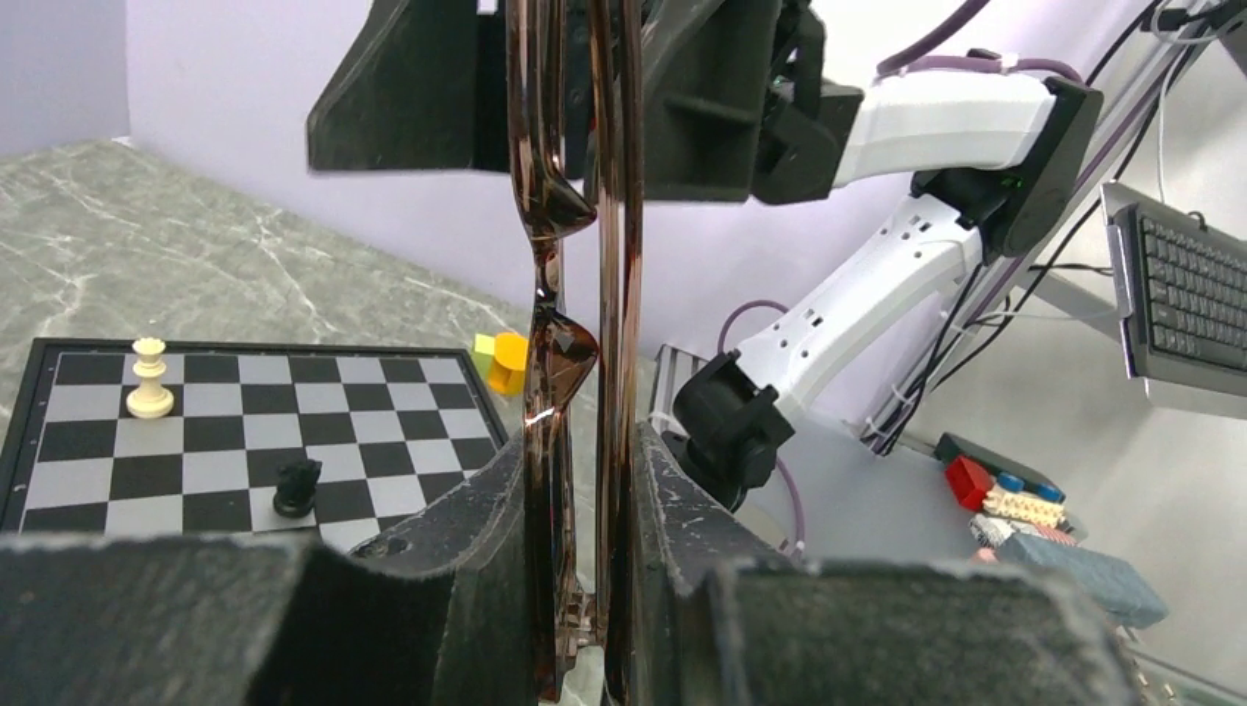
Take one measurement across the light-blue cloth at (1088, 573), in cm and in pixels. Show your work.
True span ~ 16.7 cm
Endpoints: (1013, 534), (1166, 615)
Span in pixels = sqrt((1166 - 1013)**2 + (615 - 534)**2) = 173 px
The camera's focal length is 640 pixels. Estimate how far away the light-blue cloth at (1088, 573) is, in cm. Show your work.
Depth = focal length * true span / span in pixels = 640 * 16.7 / 173 = 61.8 cm
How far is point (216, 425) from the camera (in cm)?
43.5
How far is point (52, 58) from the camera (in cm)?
64.5
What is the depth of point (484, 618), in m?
0.064
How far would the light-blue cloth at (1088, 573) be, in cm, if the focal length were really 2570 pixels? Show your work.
Depth = focal length * true span / span in pixels = 2570 * 16.7 / 173 = 248.1 cm
